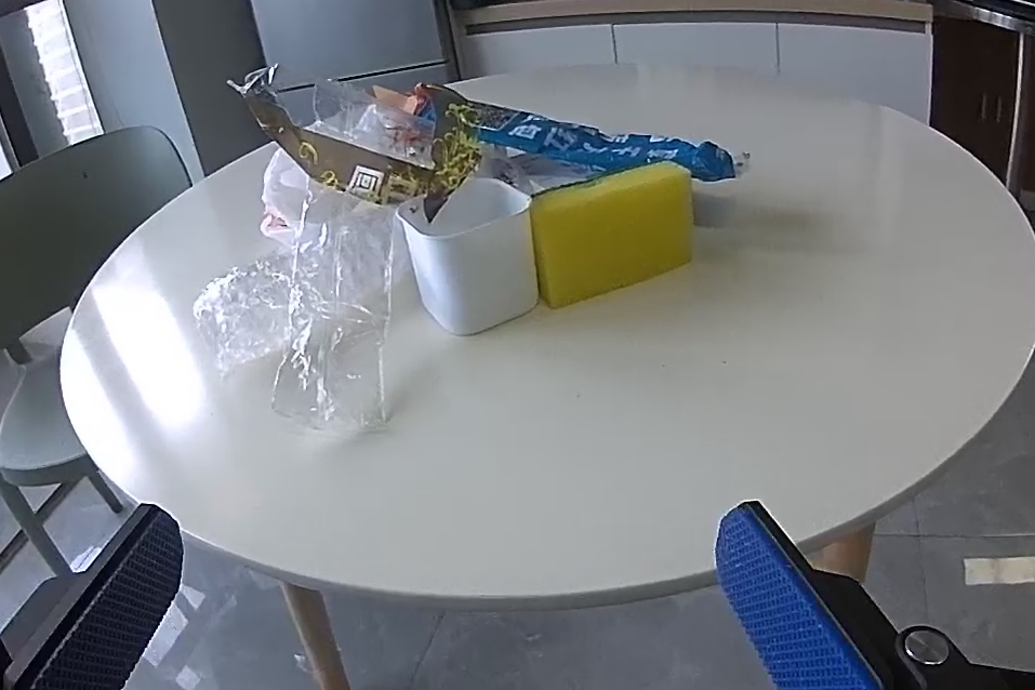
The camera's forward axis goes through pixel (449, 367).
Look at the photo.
(1) Provide the 3D position vector of the yellow sponge in the camera's frame, axes x right, y down, z forward, in mm.
Solution: (87, -49, 338)
(2) Suppose the camera sits at the origin with axes x right, y down, z forward. Where, in mm, is the blue wrapper?
Solution: (34, -126, 414)
